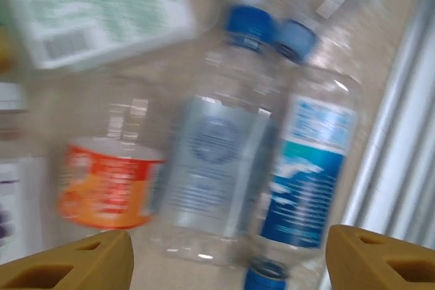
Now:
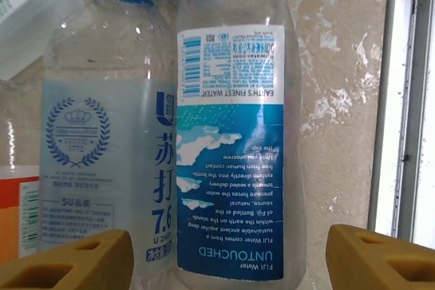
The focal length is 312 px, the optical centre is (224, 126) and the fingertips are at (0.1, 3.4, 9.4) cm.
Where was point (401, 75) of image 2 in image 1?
[381, 137]
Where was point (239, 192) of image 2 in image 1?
[312, 199]
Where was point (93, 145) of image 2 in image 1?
[224, 152]
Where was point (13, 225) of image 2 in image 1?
[142, 193]
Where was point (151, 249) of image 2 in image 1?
[243, 222]
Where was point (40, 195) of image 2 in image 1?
[171, 176]
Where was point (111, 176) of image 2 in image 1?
[232, 174]
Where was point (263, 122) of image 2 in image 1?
[335, 164]
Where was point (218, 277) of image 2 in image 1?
[283, 243]
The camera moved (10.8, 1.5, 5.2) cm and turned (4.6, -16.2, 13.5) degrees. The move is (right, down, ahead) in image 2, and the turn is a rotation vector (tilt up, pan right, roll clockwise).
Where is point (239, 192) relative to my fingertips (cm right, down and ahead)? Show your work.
Match in image 1: (312, 199)
Lens distortion: small
Without the rotation = (312, 199) rotated by (-4.6, 16.2, -13.5) degrees = (443, 200)
Shift in x = 443 - 239 = 204 px
Pixels from centre = 443 - 224 = 219 px
Depth = (focal length * move right - pixels from centre * move ahead) / shift = (312 * 10.8 - 219 * 5.2) / 204 = (3369.6 - 1138.8) / 204 = 2230.8 / 204 = 10.9 cm
Right of the camera = (x - centre x) * depth / focal length = (239 - 224) * 10.9 / 312 = 0.5 cm
Down from the camera = (y - centre y) * depth / focal length = (192 - 126) * 10.9 / 312 = 2.3 cm
From the fingertips = (right, down, depth) - fingertips = (0.5, 2.3, 10.9) - (0.1, 3.4, 9.4) = (0.4, -1.1, 1.5) cm
Would the fingertips close on that exact spot? no
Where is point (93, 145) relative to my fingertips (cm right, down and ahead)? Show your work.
Match in image 1: (224, 152)
Lens distortion: small
Without the rotation = (224, 152) rotated by (-4.6, 16.2, -13.5) degrees = (324, 168)
Shift in x = 324 - 93 = 231 px
Pixels from centre = 324 - 224 = 100 px
Depth = (focal length * move right - pixels from centre * move ahead) / shift = (312 * 10.8 - 100 * 5.2) / 231 = (3369.6 - 520) / 231 = 2849.6 / 231 = 12.3 cm
Right of the camera = (x - centre x) * depth / focal length = (93 - 224) * 12.3 / 312 = -5.2 cm
Down from the camera = (y - centre y) * depth / focal length = (145 - 126) * 12.3 / 312 = 0.7 cm
From the fingertips = (right, down, depth) - fingertips = (-5.2, 0.7, 12.3) - (0.1, 3.4, 9.4) = (-5.3, -2.7, 2.9) cm
Would the fingertips close on that exact spot? no
